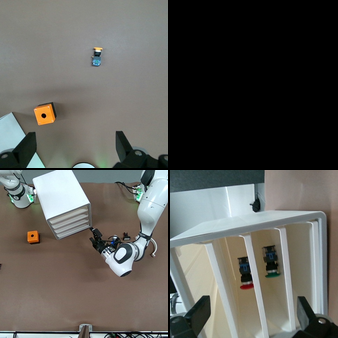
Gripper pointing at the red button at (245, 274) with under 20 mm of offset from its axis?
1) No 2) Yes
1) No
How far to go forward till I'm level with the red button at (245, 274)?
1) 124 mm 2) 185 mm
2) 185 mm
